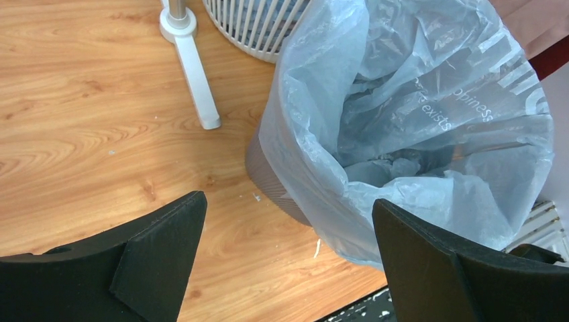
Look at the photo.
(1) the depth at point column 203, row 129? Answer in a sentence.
Solution: I'd say 0.478m.
(2) I'm trying to tell which is farther from the camera, the pale blue trash bag at column 429, row 100 or point column 172, row 86. Tell me briefly.
Solution: Point column 172, row 86, I'd say.
(3) What depth would a depth sensor at the camera report for point column 384, row 204? Tell me briefly.
Solution: Somewhere near 0.132m.
(4) Can you tell how far point column 506, row 274 is from the camera? Tell me briefly.
Solution: Approximately 0.057m.
(5) Estimate the distance between the camera and point column 496, row 117. Tell me briefly.
Solution: Roughly 0.297m from the viewpoint.
